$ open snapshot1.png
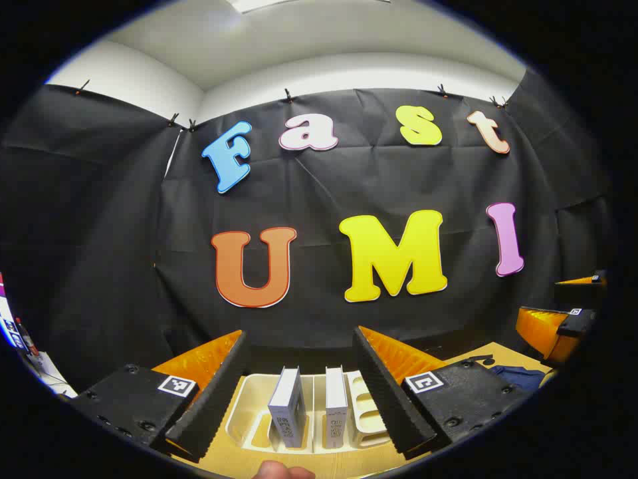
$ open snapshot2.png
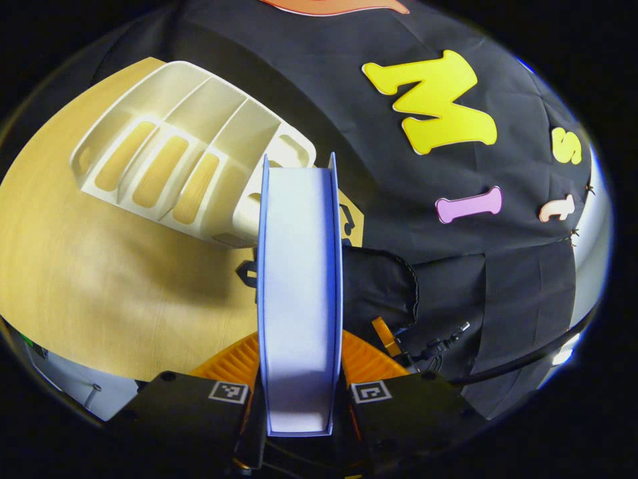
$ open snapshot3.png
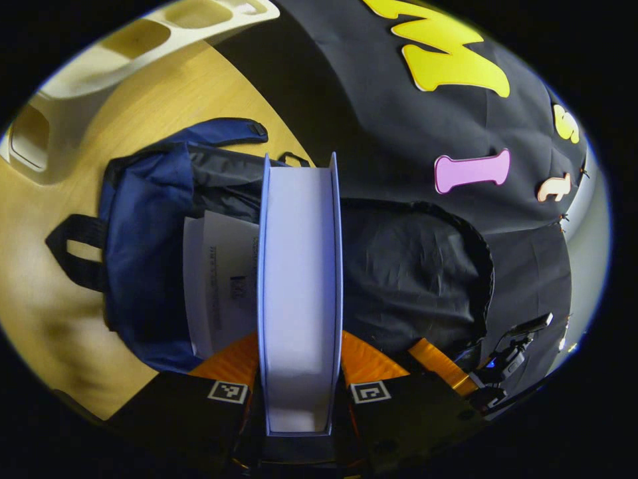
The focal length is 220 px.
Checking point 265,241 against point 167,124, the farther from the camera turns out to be point 167,124.
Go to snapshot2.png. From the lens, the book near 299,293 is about 94 millimeters away.
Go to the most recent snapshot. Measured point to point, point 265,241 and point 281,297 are 30 millimeters apart.
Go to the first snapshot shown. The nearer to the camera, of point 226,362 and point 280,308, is point 226,362.
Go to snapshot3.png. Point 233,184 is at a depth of 200 millimeters.
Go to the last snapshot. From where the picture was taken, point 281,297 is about 91 millimeters away.
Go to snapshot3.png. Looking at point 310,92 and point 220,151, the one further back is point 310,92.
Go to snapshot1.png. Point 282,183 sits 593 millimeters from the camera.
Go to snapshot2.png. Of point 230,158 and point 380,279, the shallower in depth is point 230,158.
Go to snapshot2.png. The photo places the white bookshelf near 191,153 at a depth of 339 millimeters.
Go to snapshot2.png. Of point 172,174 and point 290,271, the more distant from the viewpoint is point 172,174.
